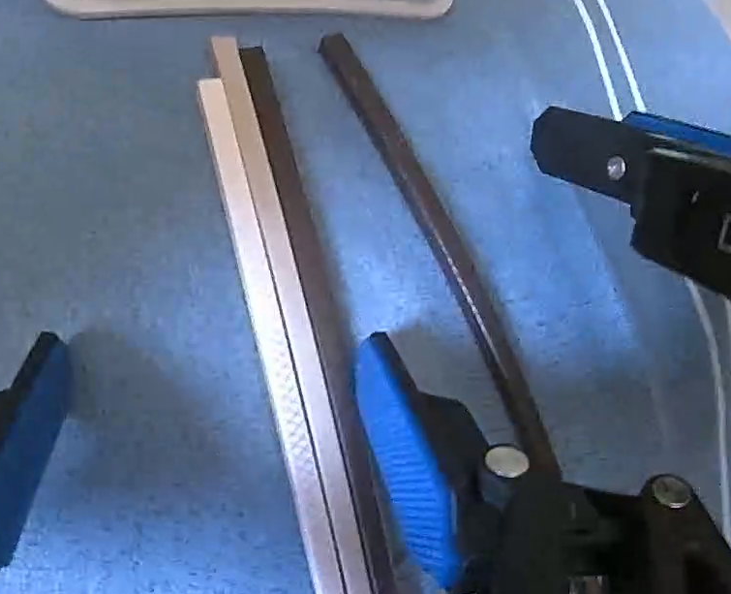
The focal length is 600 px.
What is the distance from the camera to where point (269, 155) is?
144mm

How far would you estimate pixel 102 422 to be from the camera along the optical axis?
0.113m

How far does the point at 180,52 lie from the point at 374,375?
0.102 m

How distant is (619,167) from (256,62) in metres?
0.099

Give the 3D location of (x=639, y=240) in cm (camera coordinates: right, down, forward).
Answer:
(4.9, -0.8, 9.6)

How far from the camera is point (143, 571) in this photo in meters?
0.107

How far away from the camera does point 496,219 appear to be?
15.9 cm

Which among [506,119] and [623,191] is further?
[506,119]

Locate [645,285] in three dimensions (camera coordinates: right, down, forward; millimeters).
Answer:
(86, 0, 168)

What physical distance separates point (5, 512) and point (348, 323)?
0.280ft

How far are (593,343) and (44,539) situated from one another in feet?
0.463

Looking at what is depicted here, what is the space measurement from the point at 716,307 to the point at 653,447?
0.055 metres

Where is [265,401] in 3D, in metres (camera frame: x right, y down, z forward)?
(-0.021, 0.023, 0.125)

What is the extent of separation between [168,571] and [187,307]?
0.058 m

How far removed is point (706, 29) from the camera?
219mm

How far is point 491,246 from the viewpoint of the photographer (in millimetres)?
156

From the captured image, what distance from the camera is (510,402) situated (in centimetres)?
14.4

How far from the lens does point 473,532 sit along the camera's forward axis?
0.077m

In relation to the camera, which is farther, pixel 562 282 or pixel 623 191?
pixel 562 282

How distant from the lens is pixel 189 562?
11.0 centimetres

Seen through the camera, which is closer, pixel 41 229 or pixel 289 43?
pixel 41 229
